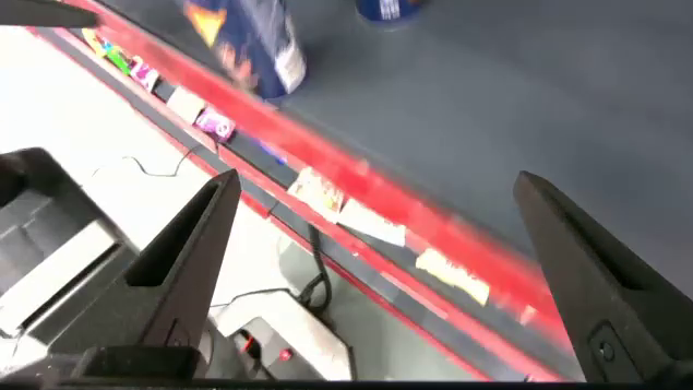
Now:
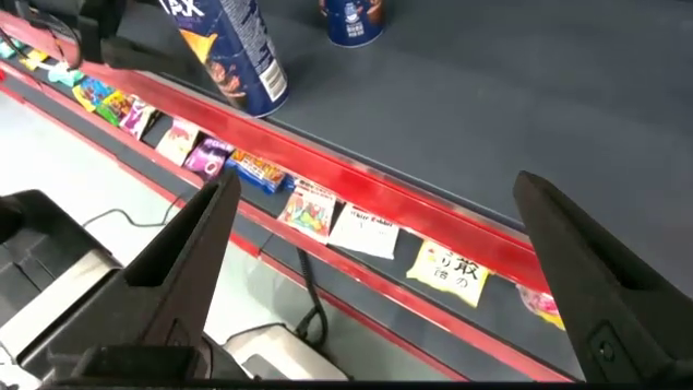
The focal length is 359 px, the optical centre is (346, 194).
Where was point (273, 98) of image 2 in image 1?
[288, 82]
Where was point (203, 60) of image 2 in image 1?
[212, 39]
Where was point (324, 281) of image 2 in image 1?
[331, 251]
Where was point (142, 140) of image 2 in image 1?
[153, 92]
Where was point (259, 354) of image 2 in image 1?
[261, 317]
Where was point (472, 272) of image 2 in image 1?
hidden
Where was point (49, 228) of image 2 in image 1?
[53, 191]
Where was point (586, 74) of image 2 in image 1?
[657, 87]
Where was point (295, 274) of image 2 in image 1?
[302, 240]
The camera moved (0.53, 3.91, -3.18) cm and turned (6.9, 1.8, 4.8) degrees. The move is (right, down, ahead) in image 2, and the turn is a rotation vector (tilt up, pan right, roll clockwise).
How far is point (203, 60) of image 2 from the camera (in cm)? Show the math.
Match in image 1: (212, 39)
Lens distortion: small
Without the rotation = (212, 39) rotated by (-6.9, -1.8, -4.8) degrees = (194, 98)
Disparity in y = 98 - 60 = 38 px
Pixels from centre = 98 - 194 = -96 px
Depth = (focal length × move down - pixels from centre × move ahead) / disparity = (359 × 3.91 - (-96) × (-3.18)) / 38 = (1403.69 - 305.28) / 38 = 1098.41 / 38 = 28.9 cm
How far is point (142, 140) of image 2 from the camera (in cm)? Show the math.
Match in image 1: (153, 92)
Lens distortion: small
Without the rotation = (153, 92) rotated by (-6.9, -1.8, -4.8) degrees = (137, 153)
Disparity in y = 153 - 140 = 13 px
Pixels from centre = 153 - 194 = -41 px
Depth = (focal length × move down - pixels from centre × move ahead) / disparity = (359 × 3.91 - (-41) × (-3.18)) / 13 = (1403.69 - 130.38) / 13 = 1273.31 / 13 = 97.9 cm
